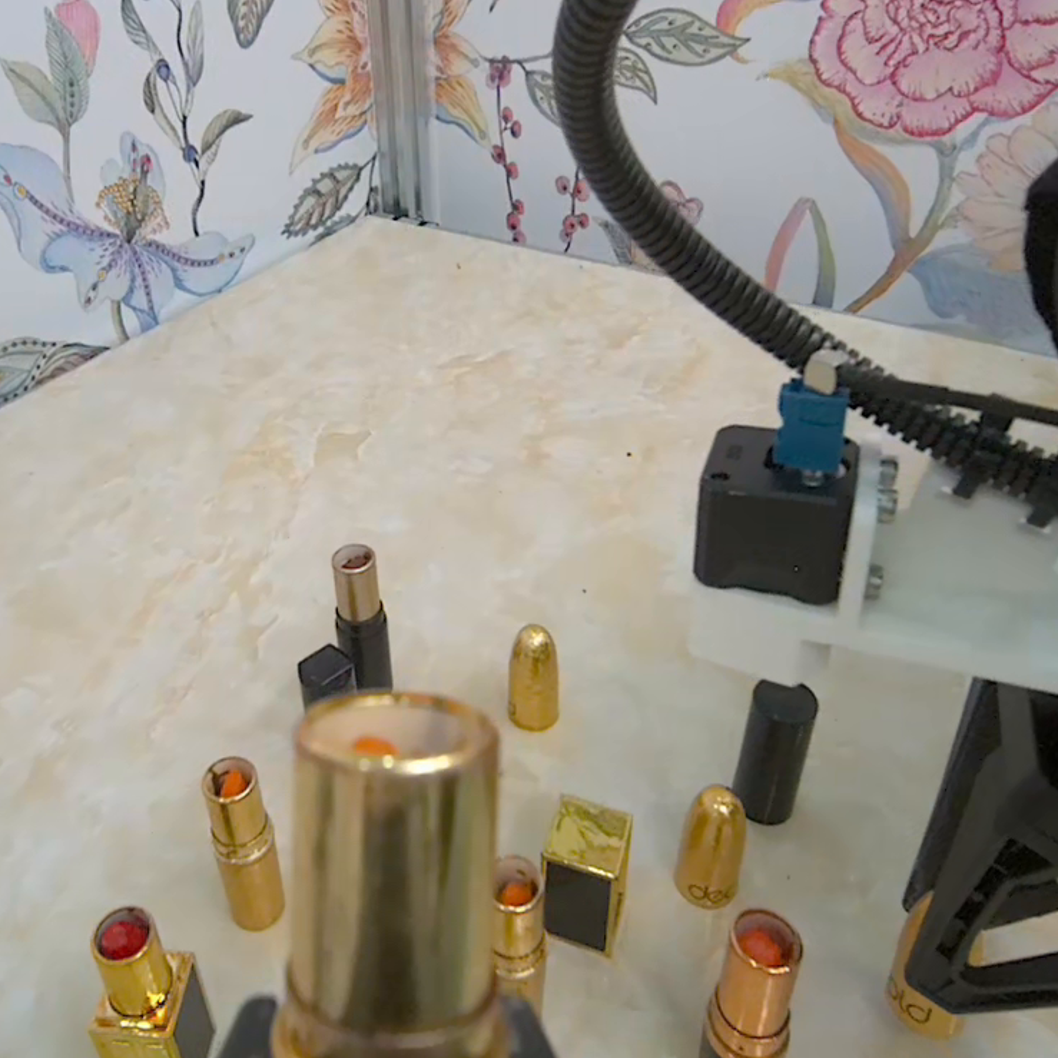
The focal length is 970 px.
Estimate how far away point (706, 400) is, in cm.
55.8
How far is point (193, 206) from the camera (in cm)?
73.7
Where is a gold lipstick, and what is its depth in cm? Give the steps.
Position in the image: (388, 1037)
Edges: (272, 1042), (507, 1042)
Apparent size = 507 - 272 = 235 px
Physical size ~ 1.8 cm
Depth = focal length * physical size / apparent size = 970 * 1.8 / 235 = 7.4 cm
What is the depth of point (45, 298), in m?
0.660
